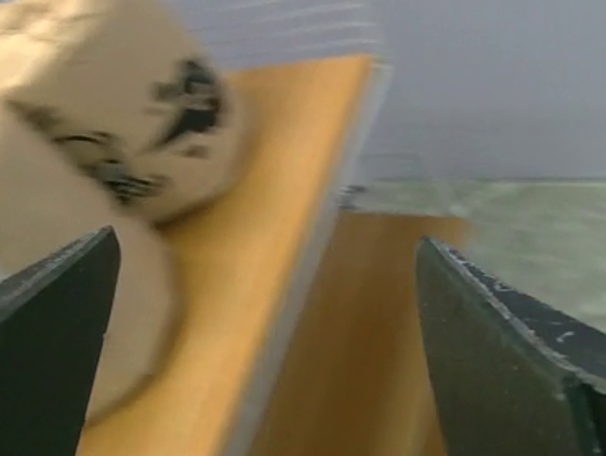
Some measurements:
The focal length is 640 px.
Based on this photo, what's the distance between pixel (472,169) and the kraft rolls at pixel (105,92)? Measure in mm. 588
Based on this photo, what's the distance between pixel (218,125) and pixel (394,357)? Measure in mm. 200
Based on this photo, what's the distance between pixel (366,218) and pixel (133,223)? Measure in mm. 241
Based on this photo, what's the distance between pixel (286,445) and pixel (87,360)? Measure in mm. 318
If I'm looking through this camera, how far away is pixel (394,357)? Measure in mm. 427
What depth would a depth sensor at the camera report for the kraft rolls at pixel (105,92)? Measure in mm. 272
